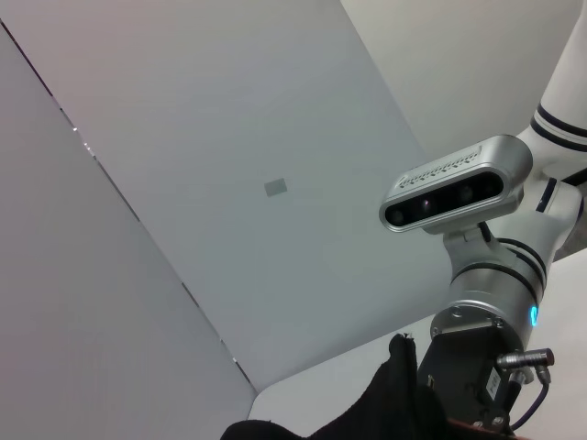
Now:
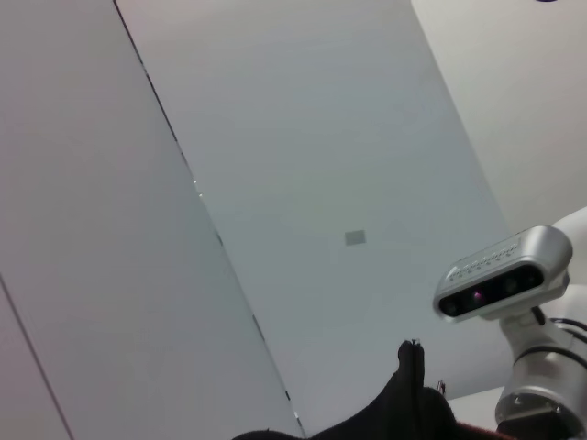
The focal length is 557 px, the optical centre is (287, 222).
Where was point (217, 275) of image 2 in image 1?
[135, 249]
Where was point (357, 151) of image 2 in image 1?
[264, 95]
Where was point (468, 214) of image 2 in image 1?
[386, 147]
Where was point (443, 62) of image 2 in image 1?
out of view
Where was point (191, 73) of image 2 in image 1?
[62, 27]
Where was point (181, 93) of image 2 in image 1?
[55, 52]
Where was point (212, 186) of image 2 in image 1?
[111, 153]
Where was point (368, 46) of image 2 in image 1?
out of view
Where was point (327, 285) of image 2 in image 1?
[254, 240]
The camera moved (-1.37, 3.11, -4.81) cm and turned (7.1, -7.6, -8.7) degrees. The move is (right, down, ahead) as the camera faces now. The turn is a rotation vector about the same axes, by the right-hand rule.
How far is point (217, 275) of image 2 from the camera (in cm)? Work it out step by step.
In image 1: (135, 249)
Lens distortion: small
With the camera's turn undone = (135, 249) rotated by (-7.1, 7.6, 8.7) degrees = (203, 300)
Shift in y = 300 - 275 = 25 px
Pixels from centre = 300 - 222 = 78 px
Depth = (focal length * move down - pixels from centre * move ahead) / shift = (557 * 3.11 - 78 * (-4.81)) / 25 = (1732.27 - (-375.18)) / 25 = 2107.45 / 25 = 84.3 cm
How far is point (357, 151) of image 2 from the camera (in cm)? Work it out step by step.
In image 1: (264, 95)
Lens distortion: small
With the camera's turn undone = (264, 95) rotated by (-7.1, 7.6, 8.7) degrees = (352, 169)
Shift in y = 169 - 151 = 18 px
Pixels from centre = 169 - 222 = -53 px
Depth = (focal length * move down - pixels from centre * move ahead) / shift = (557 * 3.11 - (-53) * (-4.81)) / 18 = (1732.27 - 254.93) / 18 = 1477.34 / 18 = 82.1 cm
